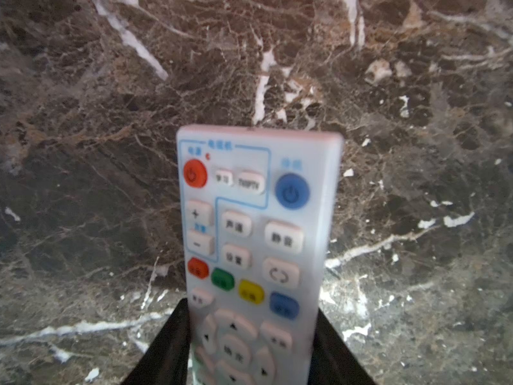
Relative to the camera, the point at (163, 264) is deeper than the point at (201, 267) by 1.9 inches.
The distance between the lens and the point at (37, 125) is 4.3 inches.
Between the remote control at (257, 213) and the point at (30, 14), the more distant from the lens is the point at (30, 14).
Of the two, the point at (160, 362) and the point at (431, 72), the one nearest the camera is the point at (160, 362).
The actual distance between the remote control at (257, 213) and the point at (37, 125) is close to 5.2 inches.
